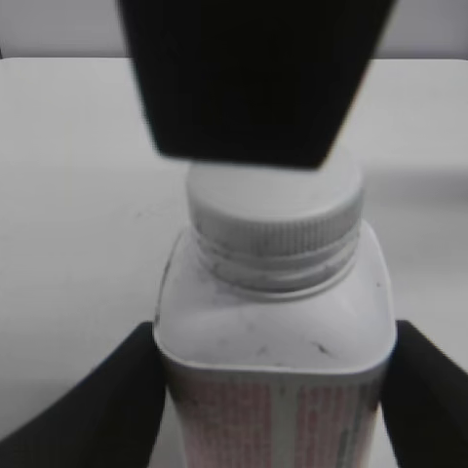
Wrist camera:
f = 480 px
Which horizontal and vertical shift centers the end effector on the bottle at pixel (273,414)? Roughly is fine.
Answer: right: 0 mm / down: 4 mm
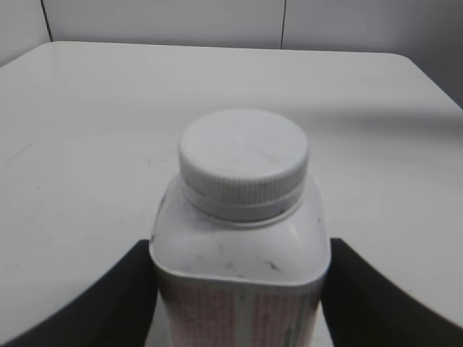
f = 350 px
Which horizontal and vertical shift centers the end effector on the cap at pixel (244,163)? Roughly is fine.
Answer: right: 1 mm / up: 39 mm
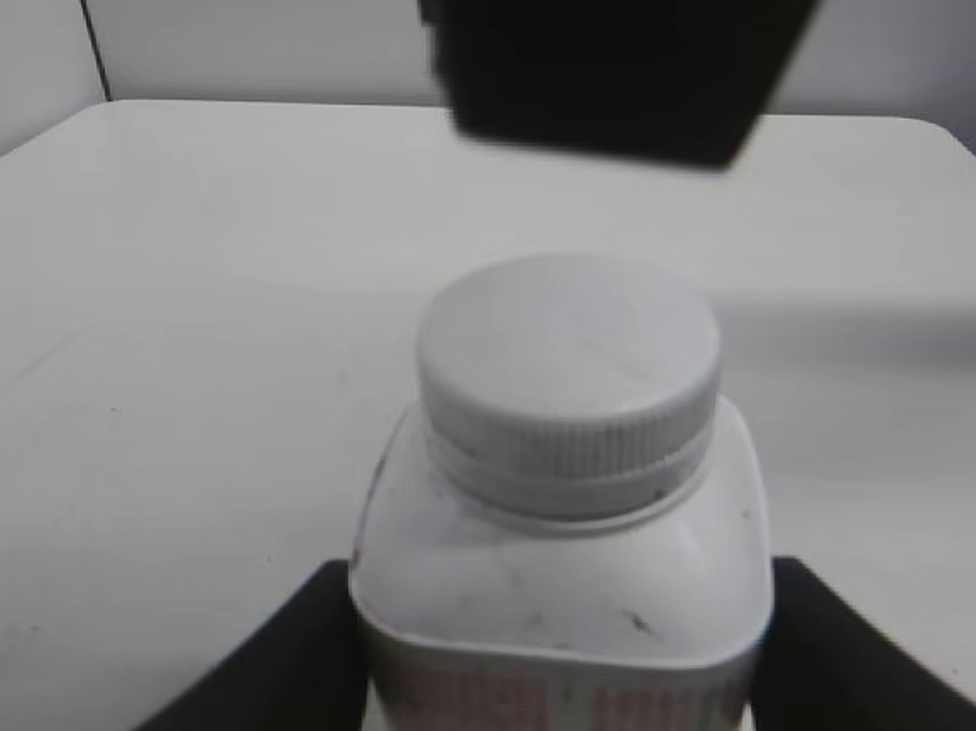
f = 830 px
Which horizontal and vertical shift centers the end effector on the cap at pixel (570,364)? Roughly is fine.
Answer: right: 1 mm / up: 40 mm
